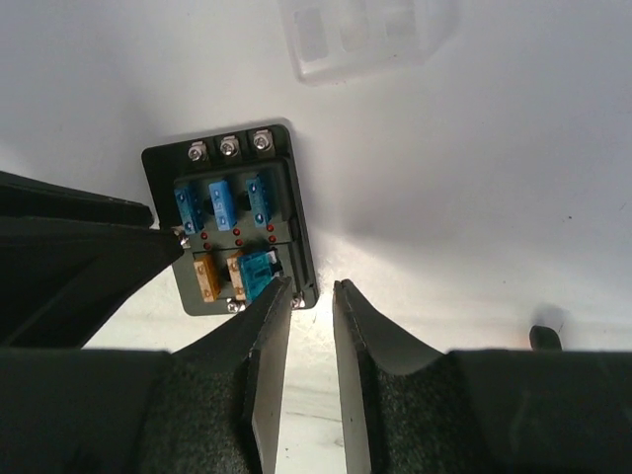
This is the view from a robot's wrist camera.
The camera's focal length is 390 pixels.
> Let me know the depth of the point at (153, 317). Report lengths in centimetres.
Somewhere near 20.9 centimetres.
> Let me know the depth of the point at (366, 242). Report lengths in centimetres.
Somewhere near 17.4 centimetres.
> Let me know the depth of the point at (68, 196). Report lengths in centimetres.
Somewhere near 15.5 centimetres.
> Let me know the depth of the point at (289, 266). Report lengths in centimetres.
Somewhere near 16.0 centimetres.
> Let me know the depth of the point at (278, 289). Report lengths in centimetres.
Somewhere near 12.5 centimetres.
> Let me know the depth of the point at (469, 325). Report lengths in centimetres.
Somewhere near 17.6 centimetres.
